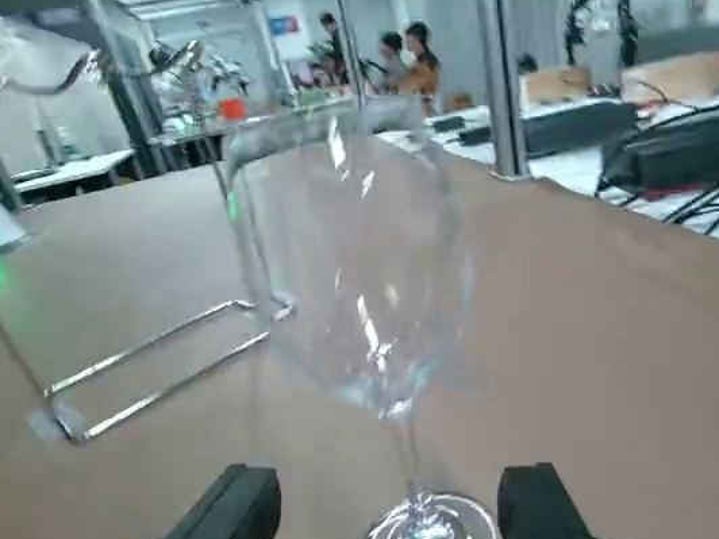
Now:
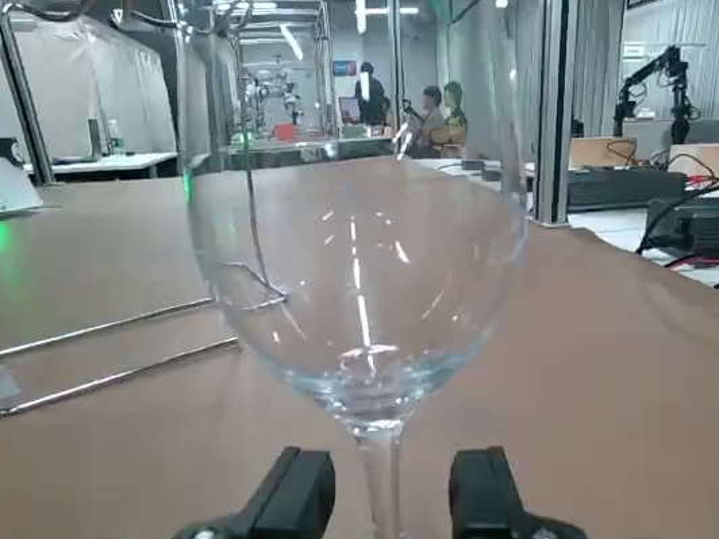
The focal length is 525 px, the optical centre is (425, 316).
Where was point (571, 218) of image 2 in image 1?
[532, 166]
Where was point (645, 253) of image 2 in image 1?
[602, 194]
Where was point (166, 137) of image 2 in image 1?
[116, 133]
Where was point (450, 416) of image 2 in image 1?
[448, 381]
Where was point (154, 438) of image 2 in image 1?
[210, 441]
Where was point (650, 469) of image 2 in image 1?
[610, 398]
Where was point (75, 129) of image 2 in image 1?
[24, 141]
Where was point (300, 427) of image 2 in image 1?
[327, 411]
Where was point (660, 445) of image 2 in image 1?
[617, 376]
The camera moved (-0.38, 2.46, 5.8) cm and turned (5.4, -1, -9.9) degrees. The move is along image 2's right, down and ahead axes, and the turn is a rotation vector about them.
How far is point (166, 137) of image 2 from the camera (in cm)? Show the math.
In image 1: (116, 133)
Lens distortion: small
Without the rotation = (116, 133) rotated by (-5.4, 1, 9.9) degrees = (168, 141)
Disparity in y = 141 - 137 = 4 px, too small to triangulate
Depth ≈ 529.5 cm
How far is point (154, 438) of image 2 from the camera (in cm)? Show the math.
In image 1: (210, 441)
Lens distortion: small
Without the rotation = (210, 441) rotated by (-5.4, 1, 9.9) degrees = (193, 454)
Disparity in x = 193 - 154 = 39 px
Pixels from centre = 193 - 425 = -232 px
Depth = (focal length · move right - pixels from centre · move ahead) / disparity = (525 · (-0.38) - (-232) · 5.8) / 39 = (-199.5 - (-1345.6)) / 39 = 1146.1 / 39 = 29.4 cm
